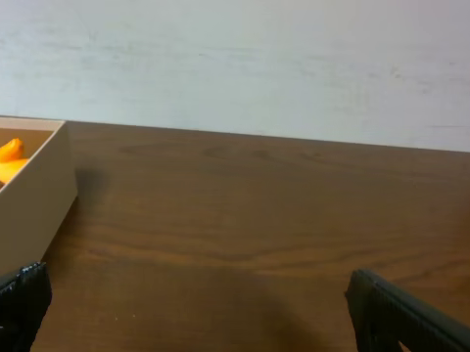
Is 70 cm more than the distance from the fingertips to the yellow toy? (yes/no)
yes
